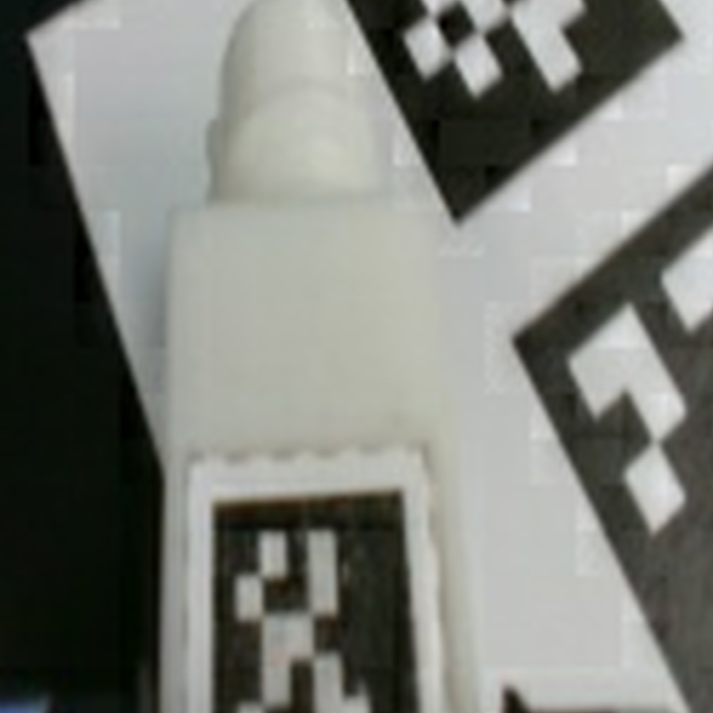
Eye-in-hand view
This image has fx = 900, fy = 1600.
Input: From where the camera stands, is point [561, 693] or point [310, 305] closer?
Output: Point [310, 305]
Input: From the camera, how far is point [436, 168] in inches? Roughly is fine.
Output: 6 inches
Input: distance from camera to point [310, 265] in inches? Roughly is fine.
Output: 4 inches
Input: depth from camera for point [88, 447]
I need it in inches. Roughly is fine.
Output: 5 inches
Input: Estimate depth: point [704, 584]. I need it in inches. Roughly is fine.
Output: 5 inches
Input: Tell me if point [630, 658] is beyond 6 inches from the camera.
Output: Nope
